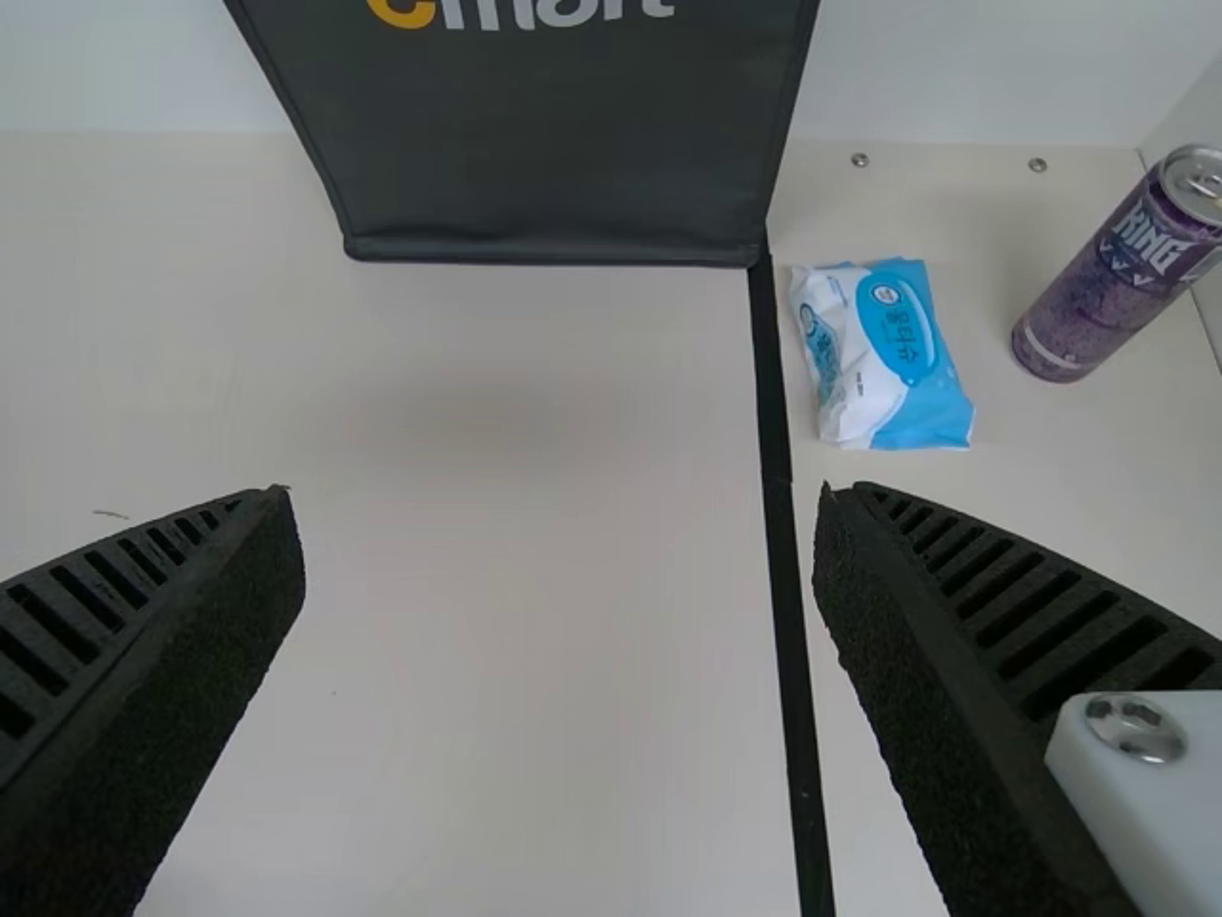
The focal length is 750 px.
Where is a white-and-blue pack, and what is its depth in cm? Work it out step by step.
Pixel: (881, 363)
Opposite edges: (862, 265), (902, 448)
Apparent span = √((902 - 862)² + (448 - 265)²) = 187 px
True span ≈ 12.0 cm
Depth = focal length × true span / apparent span = 750 × 12.0 / 187 = 48.1 cm
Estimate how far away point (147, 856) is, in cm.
7.4
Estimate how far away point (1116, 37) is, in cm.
51.8
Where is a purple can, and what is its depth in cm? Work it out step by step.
Pixel: (1159, 239)
Opposite edges: (1096, 235), (1170, 301)
Apparent span = √((1170 - 1096)² + (301 - 235)²) = 99 px
True span ≈ 5.4 cm
Depth = focal length × true span / apparent span = 750 × 5.4 / 99 = 40.9 cm
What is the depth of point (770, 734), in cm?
40.6
